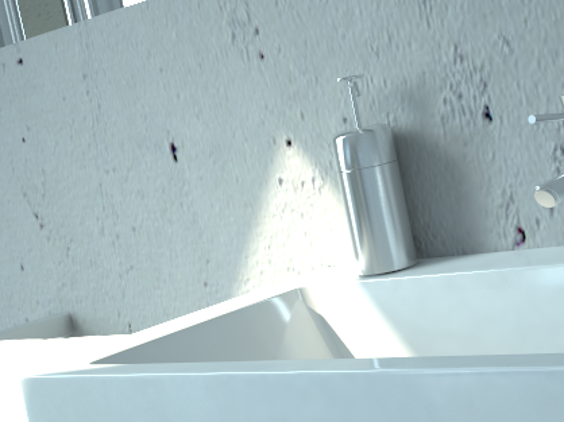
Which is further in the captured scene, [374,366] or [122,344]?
[122,344]

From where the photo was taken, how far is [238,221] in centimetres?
137

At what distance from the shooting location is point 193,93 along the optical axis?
1380 mm

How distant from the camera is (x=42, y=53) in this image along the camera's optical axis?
155 cm

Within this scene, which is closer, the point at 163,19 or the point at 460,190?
the point at 460,190

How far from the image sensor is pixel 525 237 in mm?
1116

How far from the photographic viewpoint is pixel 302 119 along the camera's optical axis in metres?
1.28

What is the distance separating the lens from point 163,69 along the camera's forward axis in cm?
140

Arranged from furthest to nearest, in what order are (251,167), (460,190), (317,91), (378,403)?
(251,167), (317,91), (460,190), (378,403)

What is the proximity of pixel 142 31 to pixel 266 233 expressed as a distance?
29cm

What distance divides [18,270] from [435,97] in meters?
0.76

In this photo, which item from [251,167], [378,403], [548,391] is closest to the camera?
[548,391]

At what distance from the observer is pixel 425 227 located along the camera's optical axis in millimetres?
1192

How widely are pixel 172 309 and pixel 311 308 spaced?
32 cm

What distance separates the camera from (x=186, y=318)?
1.14m

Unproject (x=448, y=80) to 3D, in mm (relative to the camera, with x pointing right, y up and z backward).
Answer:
(160, 125, -1140)

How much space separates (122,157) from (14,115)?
22cm

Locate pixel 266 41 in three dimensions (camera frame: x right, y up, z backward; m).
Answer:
(-0.02, 0.18, -1.29)

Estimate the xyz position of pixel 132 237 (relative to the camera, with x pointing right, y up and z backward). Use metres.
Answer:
(-0.18, -0.03, -1.50)

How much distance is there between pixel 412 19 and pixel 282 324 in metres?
0.32

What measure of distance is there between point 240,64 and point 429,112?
0.83 feet

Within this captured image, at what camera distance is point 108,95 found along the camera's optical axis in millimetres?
1480

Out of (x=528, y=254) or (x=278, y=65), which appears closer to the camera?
(x=528, y=254)
